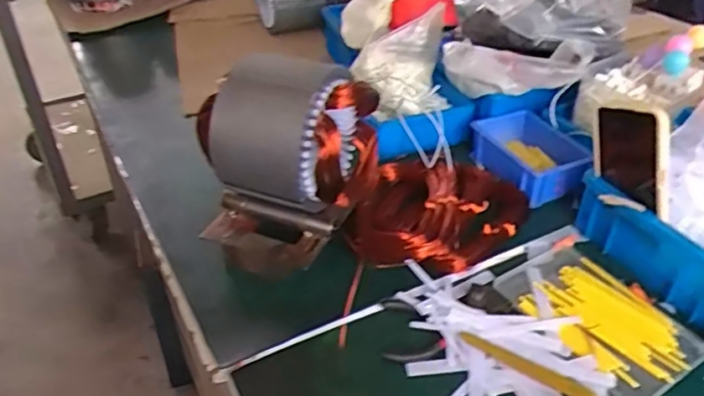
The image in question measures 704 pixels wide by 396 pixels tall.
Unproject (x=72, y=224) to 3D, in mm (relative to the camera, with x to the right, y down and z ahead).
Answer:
(-855, 81, 1831)

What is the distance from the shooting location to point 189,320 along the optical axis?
2.052 ft

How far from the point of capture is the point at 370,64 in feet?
2.931

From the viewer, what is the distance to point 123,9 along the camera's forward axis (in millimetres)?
1359

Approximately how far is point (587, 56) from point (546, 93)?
69 millimetres

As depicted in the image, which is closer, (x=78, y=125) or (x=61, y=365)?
(x=61, y=365)

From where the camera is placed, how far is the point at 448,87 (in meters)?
0.904

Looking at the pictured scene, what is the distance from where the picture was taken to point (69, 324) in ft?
5.822

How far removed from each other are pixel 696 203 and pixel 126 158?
2.443 ft

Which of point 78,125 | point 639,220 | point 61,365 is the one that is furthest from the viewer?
point 78,125

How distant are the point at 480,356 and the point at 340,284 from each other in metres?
0.153

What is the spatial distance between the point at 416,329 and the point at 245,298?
178 millimetres

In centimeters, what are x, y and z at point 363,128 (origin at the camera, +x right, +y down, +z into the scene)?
(1.4, -8.3, 71.7)

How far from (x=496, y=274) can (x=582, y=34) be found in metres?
0.404

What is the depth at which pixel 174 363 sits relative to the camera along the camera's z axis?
4.936ft

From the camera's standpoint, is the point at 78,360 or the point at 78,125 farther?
the point at 78,125

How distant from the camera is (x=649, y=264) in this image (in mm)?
649

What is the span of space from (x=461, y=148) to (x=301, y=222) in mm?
318

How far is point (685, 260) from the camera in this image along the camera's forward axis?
60.5 cm

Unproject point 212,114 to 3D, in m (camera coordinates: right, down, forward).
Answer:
(-0.144, -0.086, 0.617)

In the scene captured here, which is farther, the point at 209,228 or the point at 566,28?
the point at 566,28

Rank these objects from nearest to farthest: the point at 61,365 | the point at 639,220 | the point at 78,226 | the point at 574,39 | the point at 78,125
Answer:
the point at 639,220 < the point at 574,39 < the point at 61,365 < the point at 78,226 < the point at 78,125

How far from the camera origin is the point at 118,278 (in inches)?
68.04
